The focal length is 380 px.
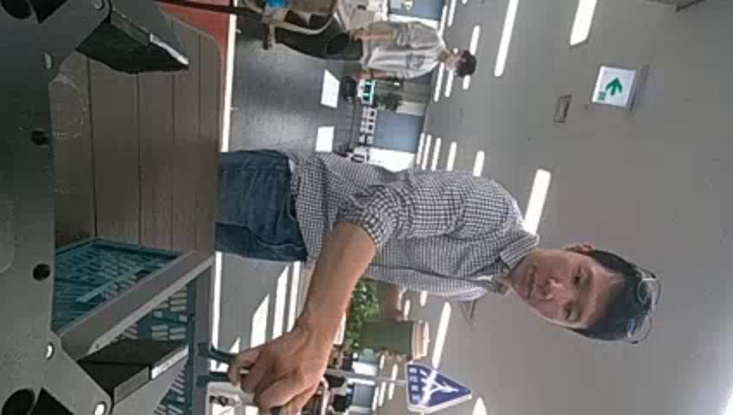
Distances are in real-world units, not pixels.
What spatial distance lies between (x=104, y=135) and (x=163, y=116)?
0.129 meters

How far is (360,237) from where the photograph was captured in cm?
70.7

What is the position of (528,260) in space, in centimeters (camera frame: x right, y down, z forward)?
(36.7, 11.2, 86.3)

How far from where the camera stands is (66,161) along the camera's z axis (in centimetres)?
40.4

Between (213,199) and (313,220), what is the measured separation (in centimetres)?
29.9

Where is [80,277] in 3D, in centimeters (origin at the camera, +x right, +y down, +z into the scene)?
(-28.0, 6.4, 36.2)

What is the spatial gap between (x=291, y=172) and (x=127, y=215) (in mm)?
557

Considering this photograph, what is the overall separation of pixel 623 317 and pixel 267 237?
872mm

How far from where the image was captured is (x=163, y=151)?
22.93 inches

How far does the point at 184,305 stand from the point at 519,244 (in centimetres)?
71.5

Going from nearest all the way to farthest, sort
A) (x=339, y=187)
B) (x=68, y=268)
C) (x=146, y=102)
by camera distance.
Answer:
(x=68, y=268)
(x=146, y=102)
(x=339, y=187)

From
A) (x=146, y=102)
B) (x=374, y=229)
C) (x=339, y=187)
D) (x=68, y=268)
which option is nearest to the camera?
(x=68, y=268)

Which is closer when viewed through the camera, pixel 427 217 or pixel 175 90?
pixel 175 90

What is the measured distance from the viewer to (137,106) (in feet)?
1.653

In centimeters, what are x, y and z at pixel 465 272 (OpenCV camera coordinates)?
(23.5, 14.6, 90.8)

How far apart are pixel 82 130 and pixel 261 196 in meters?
0.625

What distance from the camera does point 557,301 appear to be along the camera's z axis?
0.804 metres

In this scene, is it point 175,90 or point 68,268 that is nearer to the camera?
point 68,268

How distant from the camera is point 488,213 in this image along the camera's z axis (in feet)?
2.852

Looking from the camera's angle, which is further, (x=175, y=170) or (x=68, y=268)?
(x=175, y=170)

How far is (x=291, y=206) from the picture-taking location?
1.036 meters

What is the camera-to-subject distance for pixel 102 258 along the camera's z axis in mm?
411

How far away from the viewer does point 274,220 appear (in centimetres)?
104.4
